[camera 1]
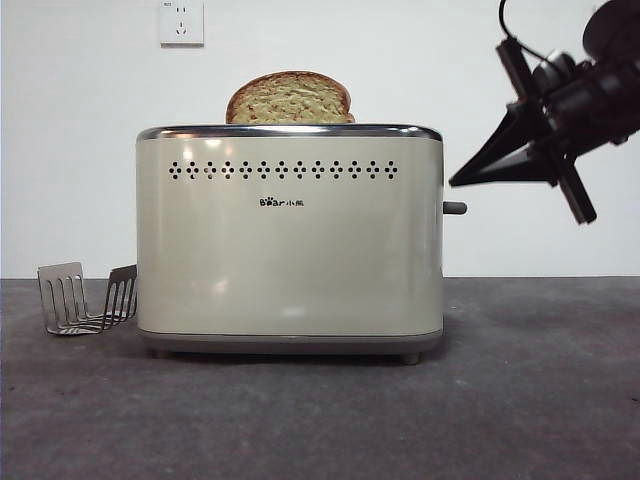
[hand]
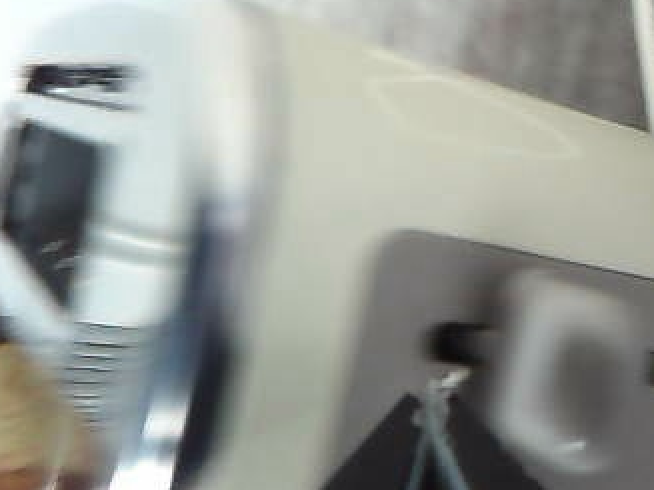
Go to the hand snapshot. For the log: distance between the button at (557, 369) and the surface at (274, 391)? 0.046 m
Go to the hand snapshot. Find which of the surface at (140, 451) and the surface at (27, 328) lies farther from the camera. the surface at (27, 328)
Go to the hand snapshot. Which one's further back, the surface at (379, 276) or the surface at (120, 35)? the surface at (120, 35)
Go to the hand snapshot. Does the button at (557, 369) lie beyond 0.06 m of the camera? yes
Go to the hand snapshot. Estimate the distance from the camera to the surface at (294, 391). 0.145 m
